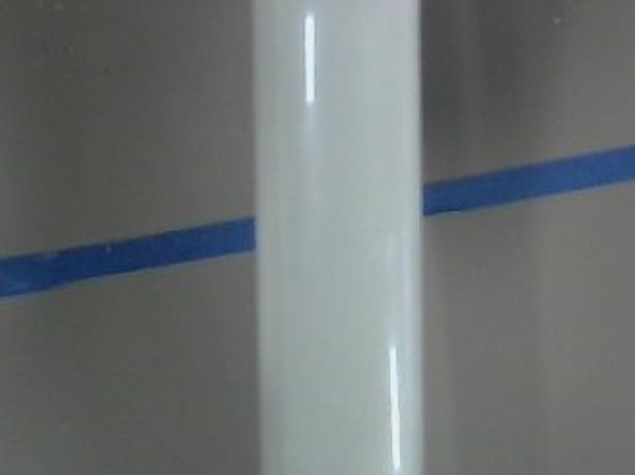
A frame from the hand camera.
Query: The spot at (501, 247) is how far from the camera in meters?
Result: 0.254 m
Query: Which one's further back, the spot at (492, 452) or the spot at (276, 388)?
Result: The spot at (492, 452)
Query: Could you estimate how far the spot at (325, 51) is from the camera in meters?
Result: 0.127 m
